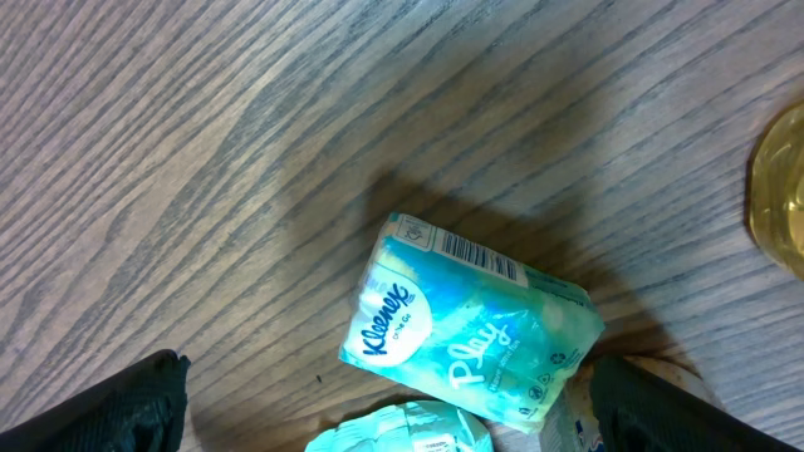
the mint-green crinkled plastic packet at (472, 328) fingertip range - 4.0 cm
